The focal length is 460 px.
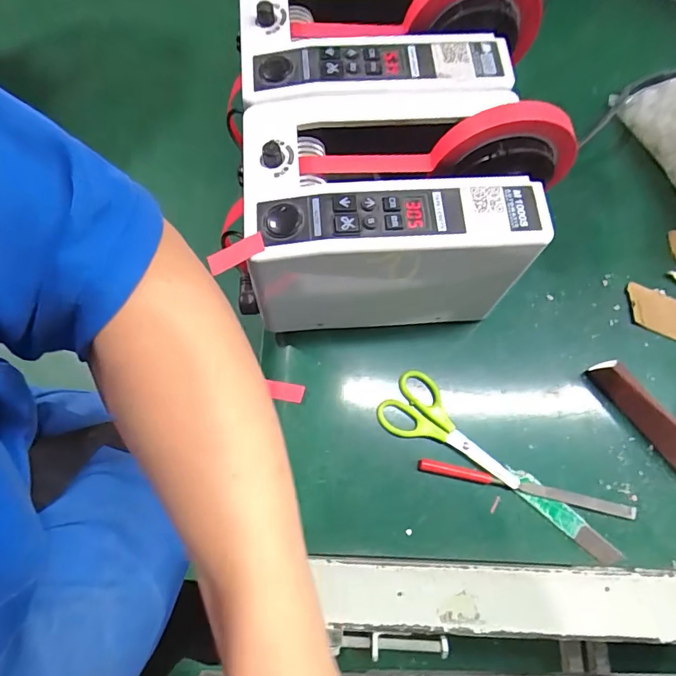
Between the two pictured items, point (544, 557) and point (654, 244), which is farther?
point (654, 244)

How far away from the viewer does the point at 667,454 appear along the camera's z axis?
0.402 metres

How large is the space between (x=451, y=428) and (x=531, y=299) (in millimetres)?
155

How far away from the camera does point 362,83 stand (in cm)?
34.7

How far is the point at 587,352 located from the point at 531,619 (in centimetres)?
23.5

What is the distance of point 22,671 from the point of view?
0.835 ft

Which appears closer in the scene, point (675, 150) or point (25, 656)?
point (25, 656)

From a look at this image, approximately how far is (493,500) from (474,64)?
35.1 cm

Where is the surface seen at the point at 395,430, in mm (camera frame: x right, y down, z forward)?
(51, 82, 409)

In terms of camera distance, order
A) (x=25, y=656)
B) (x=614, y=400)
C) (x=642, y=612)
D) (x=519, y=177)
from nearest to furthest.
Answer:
(x=25, y=656)
(x=519, y=177)
(x=642, y=612)
(x=614, y=400)

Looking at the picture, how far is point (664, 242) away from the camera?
18.66 inches

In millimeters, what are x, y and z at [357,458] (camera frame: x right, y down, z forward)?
(17, 105, 403)

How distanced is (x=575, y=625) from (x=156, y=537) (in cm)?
32.8

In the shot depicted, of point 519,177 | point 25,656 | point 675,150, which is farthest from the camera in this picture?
point 675,150

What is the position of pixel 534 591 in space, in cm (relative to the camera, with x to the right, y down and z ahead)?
(15.7, 20.2, 36.8)

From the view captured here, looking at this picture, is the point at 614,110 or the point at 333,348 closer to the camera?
the point at 333,348

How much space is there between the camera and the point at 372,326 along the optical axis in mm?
435

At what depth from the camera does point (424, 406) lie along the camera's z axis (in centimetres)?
41.0

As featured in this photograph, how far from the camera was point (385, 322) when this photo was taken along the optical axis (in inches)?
16.79

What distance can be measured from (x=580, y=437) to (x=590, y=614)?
0.139 m

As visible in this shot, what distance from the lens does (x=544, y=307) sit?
17.68 inches

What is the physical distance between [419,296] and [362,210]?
9.9 cm

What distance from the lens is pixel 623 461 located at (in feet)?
1.336
